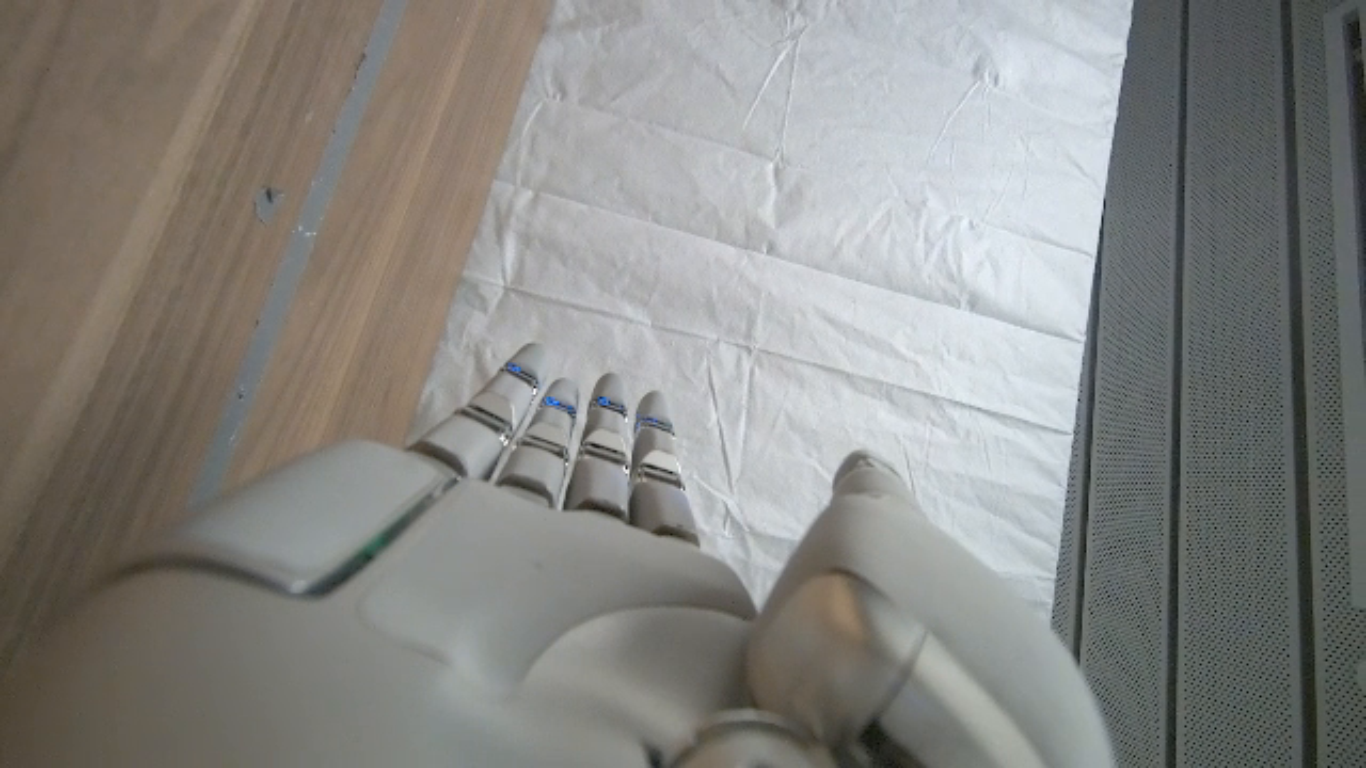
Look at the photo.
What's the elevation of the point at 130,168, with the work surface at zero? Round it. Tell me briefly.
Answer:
Measured up from the work surface, the point at 130,168 is at 0 cm.
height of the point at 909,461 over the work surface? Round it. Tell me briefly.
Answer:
Measured up from the work surface, the point at 909,461 is at 57 cm.
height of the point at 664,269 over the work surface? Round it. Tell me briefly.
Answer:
The point at 664,269 is 21 cm above the work surface.
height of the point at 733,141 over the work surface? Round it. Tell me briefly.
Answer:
Measured up from the work surface, the point at 733,141 is at 25 cm.
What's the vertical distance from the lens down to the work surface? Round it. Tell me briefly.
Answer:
The lens's height over the work surface is 16 cm.
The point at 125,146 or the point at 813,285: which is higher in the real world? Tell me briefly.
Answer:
Of the point at 125,146 and the point at 813,285, the point at 813,285 is higher.
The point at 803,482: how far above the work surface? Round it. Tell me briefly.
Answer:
The point at 803,482 is 44 cm above the work surface.
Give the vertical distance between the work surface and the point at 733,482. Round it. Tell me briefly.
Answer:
Relative to the work surface, the height of the point at 733,482 is 35 cm.
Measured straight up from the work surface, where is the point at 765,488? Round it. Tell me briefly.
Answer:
Measured up from the work surface, the point at 765,488 is at 39 cm.
